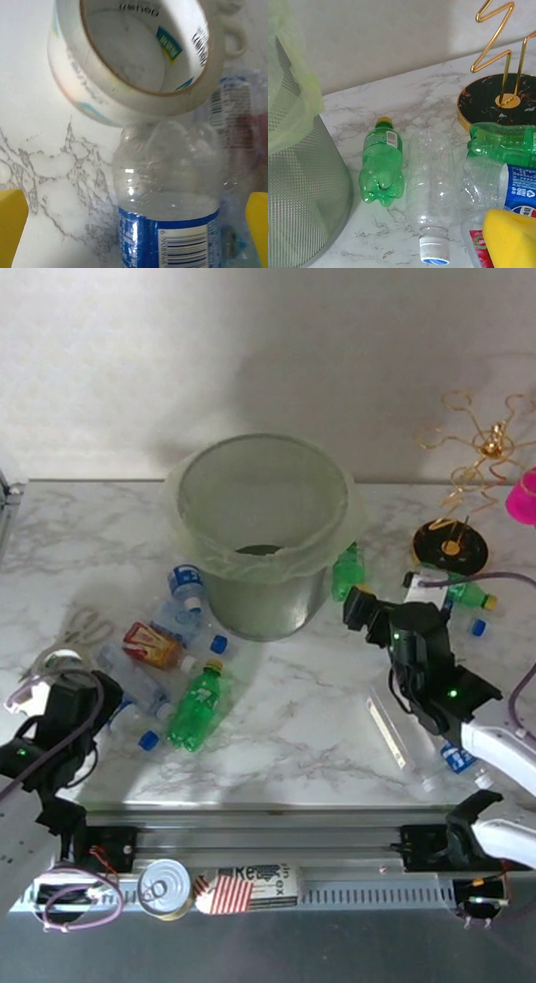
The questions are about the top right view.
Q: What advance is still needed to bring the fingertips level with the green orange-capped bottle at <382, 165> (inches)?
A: Approx. 7.3 inches.
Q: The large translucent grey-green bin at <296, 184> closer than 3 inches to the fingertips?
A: No.
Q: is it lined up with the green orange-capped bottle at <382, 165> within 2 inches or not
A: No.
